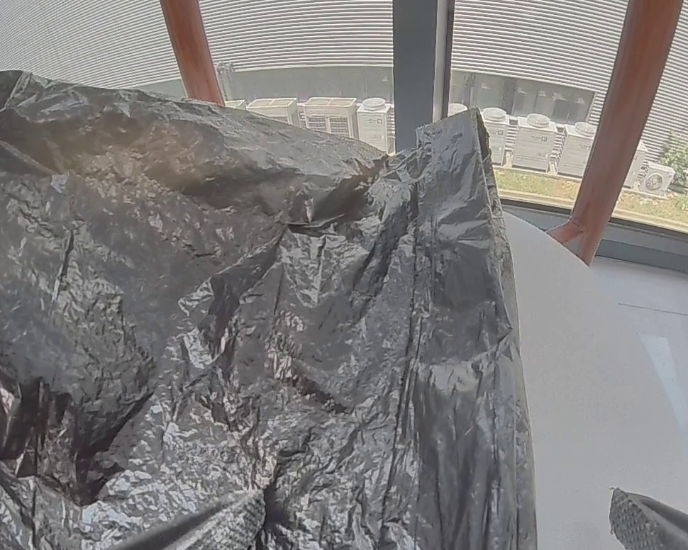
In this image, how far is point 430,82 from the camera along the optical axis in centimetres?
53.2

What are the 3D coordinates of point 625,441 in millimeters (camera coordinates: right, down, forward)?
(93, 55, 92)

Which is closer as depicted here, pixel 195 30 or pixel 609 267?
pixel 195 30

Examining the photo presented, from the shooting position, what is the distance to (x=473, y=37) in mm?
587

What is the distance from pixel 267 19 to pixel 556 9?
1.706 feet

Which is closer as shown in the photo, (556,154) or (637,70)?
(637,70)

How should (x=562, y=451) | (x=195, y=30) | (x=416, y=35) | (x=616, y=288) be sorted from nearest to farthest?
(x=562, y=451) → (x=195, y=30) → (x=416, y=35) → (x=616, y=288)

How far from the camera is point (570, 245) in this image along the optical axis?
0.217m

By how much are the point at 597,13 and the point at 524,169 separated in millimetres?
349

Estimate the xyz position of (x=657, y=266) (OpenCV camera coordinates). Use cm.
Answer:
(71.8, -3.9, 66.5)

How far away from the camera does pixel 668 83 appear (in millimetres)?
489

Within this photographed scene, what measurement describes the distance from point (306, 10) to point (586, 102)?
1.815 ft

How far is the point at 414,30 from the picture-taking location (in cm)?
48.1

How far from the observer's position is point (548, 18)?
0.515m

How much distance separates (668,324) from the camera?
1.845 ft

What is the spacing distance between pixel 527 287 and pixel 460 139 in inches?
2.68

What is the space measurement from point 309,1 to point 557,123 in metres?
0.524

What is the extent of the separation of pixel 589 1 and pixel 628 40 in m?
0.558

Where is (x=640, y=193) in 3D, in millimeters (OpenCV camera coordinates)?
(647, -204, 653)

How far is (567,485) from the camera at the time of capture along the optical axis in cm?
8.3

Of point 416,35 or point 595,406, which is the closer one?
point 595,406

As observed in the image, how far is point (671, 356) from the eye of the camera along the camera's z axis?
514 mm

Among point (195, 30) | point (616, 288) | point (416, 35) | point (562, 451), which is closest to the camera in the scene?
point (562, 451)
